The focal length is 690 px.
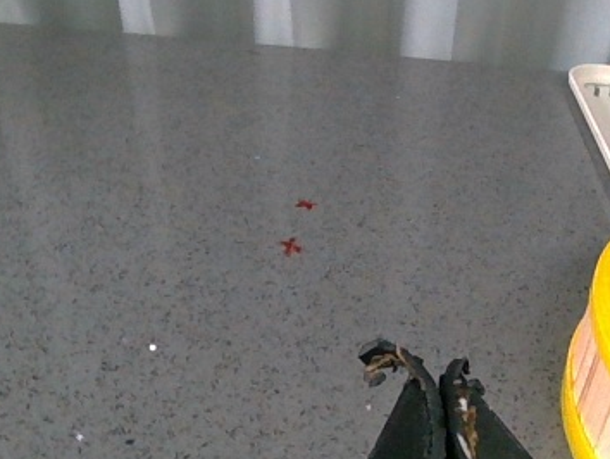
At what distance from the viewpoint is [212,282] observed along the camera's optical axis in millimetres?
388

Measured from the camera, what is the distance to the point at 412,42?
0.698m

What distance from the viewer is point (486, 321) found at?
0.360 m

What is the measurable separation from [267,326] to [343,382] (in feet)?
0.179

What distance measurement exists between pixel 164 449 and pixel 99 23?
1.890ft

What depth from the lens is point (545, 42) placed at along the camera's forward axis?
0.689 metres

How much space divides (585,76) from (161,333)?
503 mm

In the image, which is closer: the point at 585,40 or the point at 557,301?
the point at 557,301

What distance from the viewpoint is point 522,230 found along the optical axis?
43.4 centimetres

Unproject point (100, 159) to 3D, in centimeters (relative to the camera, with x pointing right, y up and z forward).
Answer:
(-14.5, 5.0, 50.7)

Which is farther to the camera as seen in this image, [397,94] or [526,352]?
[397,94]

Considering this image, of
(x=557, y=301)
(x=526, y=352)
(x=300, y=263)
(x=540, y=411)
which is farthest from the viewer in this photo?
(x=300, y=263)

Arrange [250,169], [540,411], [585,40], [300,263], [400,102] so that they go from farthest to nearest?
[585,40] → [400,102] → [250,169] → [300,263] → [540,411]

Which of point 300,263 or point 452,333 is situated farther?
point 300,263

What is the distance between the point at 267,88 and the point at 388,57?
149mm

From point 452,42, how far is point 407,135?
18.7cm

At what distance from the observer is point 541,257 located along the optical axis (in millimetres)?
408

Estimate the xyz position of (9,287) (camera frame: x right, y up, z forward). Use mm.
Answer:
(-158, -31, 383)

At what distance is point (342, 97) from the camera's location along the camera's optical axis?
0.614 metres

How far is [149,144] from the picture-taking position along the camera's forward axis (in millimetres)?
527

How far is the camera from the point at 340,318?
0.362m

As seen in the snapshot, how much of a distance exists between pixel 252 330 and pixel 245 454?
3.10 inches

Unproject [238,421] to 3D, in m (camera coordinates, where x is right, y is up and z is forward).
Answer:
(-0.029, -0.085, 0.304)
